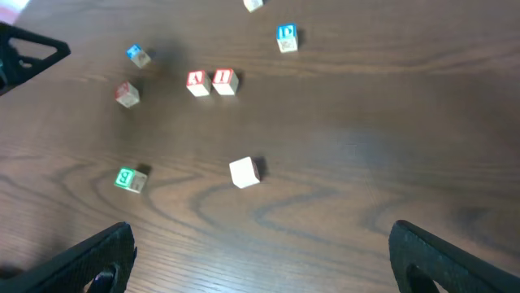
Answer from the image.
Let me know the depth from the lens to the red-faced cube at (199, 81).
43.8 centimeters.
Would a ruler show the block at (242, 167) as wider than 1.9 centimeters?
Yes.
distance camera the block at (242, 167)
35.4 centimeters.
